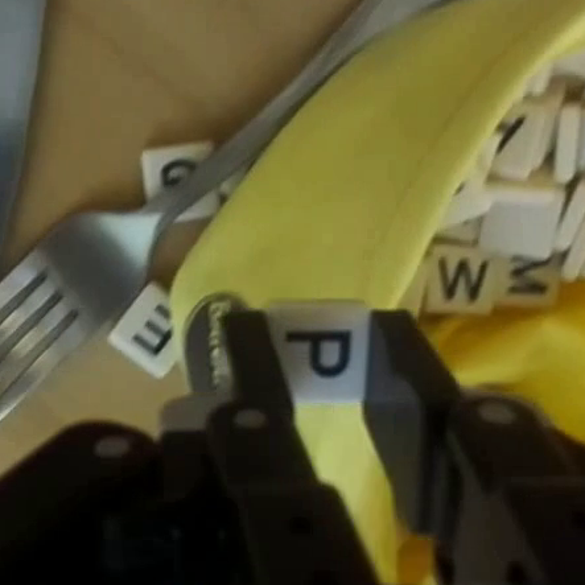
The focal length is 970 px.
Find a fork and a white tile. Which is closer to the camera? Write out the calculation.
Fork: at (64, 296), depth ~ 24.4 cm
White tile: at (321, 329), depth ~ 17.1 cm
Compare the depths: 17.1 < 24.4
Closer: white tile
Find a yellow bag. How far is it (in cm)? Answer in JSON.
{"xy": [321, 230], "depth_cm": 22.0}
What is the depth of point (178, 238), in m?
0.250
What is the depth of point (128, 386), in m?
0.253
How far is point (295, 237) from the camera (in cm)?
22.4
